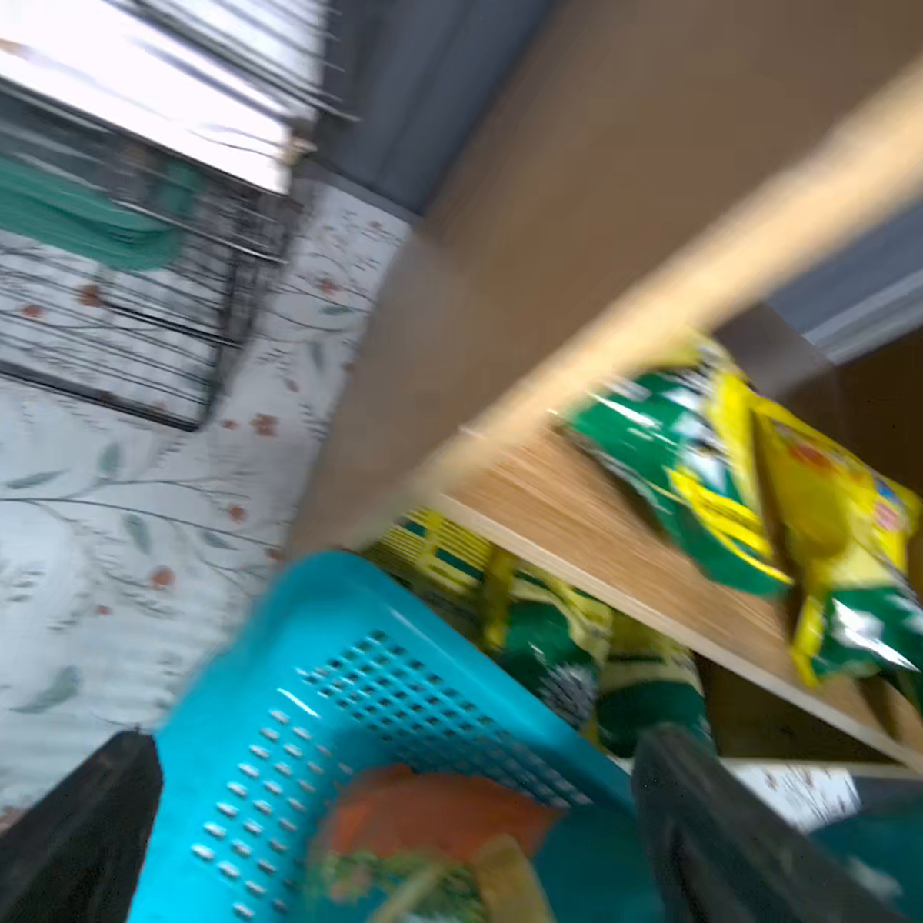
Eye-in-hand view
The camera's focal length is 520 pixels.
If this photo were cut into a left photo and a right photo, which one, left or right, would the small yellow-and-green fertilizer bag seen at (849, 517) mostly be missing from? left
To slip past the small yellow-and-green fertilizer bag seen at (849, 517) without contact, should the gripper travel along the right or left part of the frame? left
